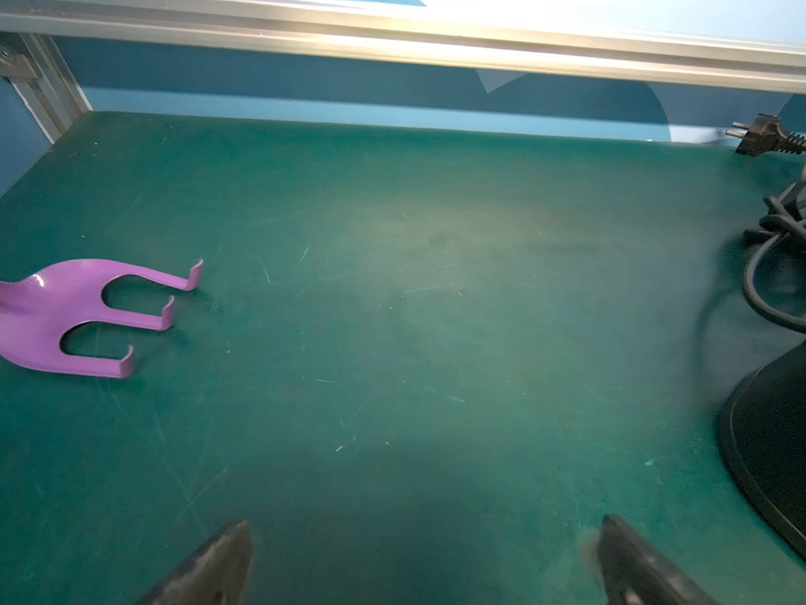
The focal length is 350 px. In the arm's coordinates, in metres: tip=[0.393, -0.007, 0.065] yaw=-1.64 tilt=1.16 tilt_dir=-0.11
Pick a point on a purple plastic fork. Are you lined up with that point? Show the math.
Purple plastic fork: pixel (66, 311)
Going straight down, the gripper lands at: (412, 538)
Gap right in the image: about -0.185 m
Gap up in the image: about 0.094 m
Image right, in the arm's axes = (cos(yaw), sin(yaw)) = (cos(-1.64), sin(-1.64)) = (-0.069, -0.998)
Image up, in the arm's axes = (-sin(yaw), cos(yaw)) = (0.998, -0.069)
Move = gap right * image right + gap up * image up = -0.185 * (-0.069, -0.998) + 0.094 * (0.998, -0.069) = (0.107, 0.178) m
Target = tip + move = (0.393, -0.007) + (0.107, 0.178) = (0.500, 0.171) m
Length of the move = sqrt(0.107^2 + 0.178^2) = 0.208 m
Lined up (within 0.02 m)? 0.208 >= 0.02, so no
